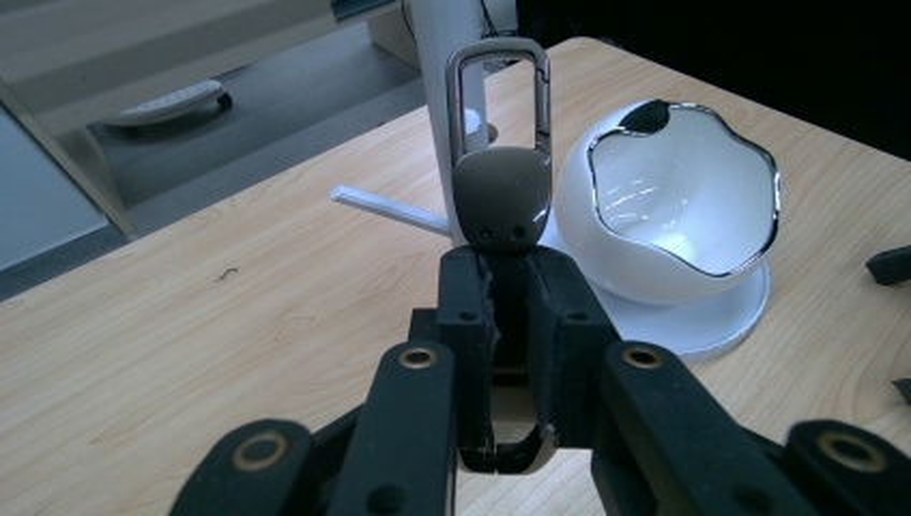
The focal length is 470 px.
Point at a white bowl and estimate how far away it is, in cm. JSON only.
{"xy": [669, 190], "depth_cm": 33.9}
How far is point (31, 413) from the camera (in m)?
0.317
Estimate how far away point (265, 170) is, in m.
1.442
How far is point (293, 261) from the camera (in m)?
0.390
